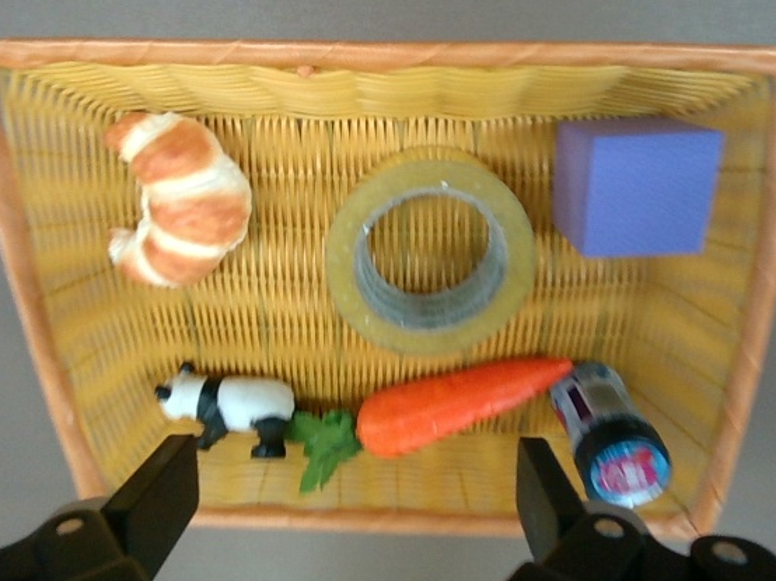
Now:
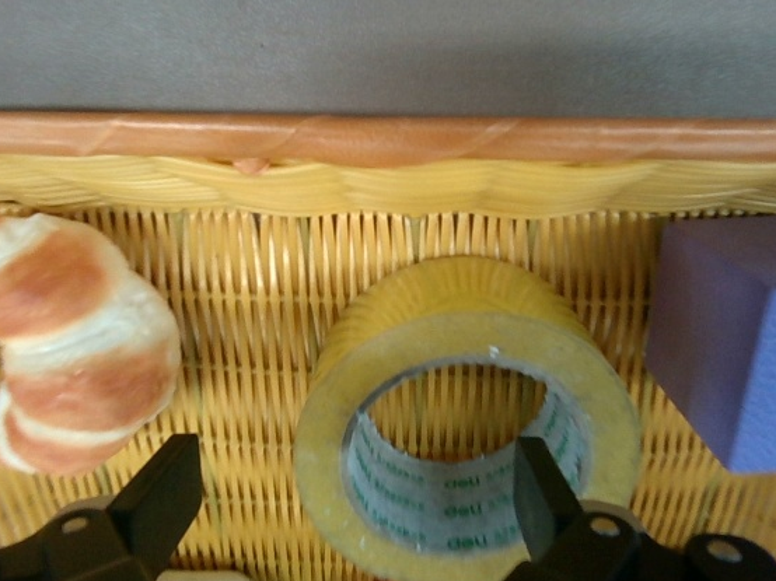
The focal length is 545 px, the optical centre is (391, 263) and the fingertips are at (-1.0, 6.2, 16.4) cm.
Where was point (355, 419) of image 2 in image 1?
[363, 231]
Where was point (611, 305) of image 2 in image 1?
[528, 181]
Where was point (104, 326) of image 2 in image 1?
[211, 178]
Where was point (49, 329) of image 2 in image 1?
[181, 176]
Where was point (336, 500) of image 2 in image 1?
[351, 289]
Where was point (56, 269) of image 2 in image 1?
[185, 140]
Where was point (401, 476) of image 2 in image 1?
[392, 297]
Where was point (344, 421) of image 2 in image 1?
[356, 233]
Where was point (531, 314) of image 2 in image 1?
[467, 165]
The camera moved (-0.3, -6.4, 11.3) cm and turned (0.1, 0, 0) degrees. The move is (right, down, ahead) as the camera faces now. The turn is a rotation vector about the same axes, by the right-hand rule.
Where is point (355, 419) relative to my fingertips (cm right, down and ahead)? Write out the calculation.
Match in image 1: (363, 231)
Lens distortion: small
Without the rotation = (363, 231) rotated by (-0.1, 0, 0) degrees = (363, 232)
Parallax in y = 232 - 419 = -187 px
Pixels from centre = 232 - 263 = -31 px
Depth = (focal length · move down - pixels from centre · move ahead) / parallax = (545 · (-6.4) - (-31) · 11.3) / (-187) = (-3488 - (-350.3)) / (-187) = -3137.7 / (-187) = 16.8 cm
Right of the camera = (x - centre x) · depth / focal length = (355 - 391) · 16.8 / 545 = -1.1 cm
Down from the camera = (y - centre y) · depth / focal length = (419 - 263) · 16.8 / 545 = 4.8 cm
Offset = (right, down, depth) - fingertips = (-1.1, 4.8, 16.8) - (-1.0, 6.2, 16.4) = (-0.1, -1.4, 0.4) cm
Is that point where the fingertips would close? maybe
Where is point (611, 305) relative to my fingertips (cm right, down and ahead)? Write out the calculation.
Match in image 1: (528, 181)
Lens distortion: small
Without the rotation = (528, 181) rotated by (-0.1, 0, 0) degrees = (528, 182)
Parallax in y = 182 - 305 = -123 px
Pixels from centre = 182 - 263 = -81 px
Depth = (focal length · move down - pixels from centre · move ahead) / parallax = (545 · (-6.4) - (-81) · 11.3) / (-123) = (-3488 - (-915.3)) / (-123) = -2572.7 / (-123) = 20.9 cm
Right of the camera = (x - centre x) · depth / focal length = (611 - 391) · 20.9 / 545 = 8.4 cm
Down from the camera = (y - centre y) · depth / focal length = (305 - 263) · 20.9 / 545 = 1.6 cm
Offset = (right, down, depth) - fingertips = (8.4, 1.6, 20.9) - (-1.0, 6.2, 16.4) = (9.4, -4.6, 4.5) cm
Is that point where the fingertips would close? no
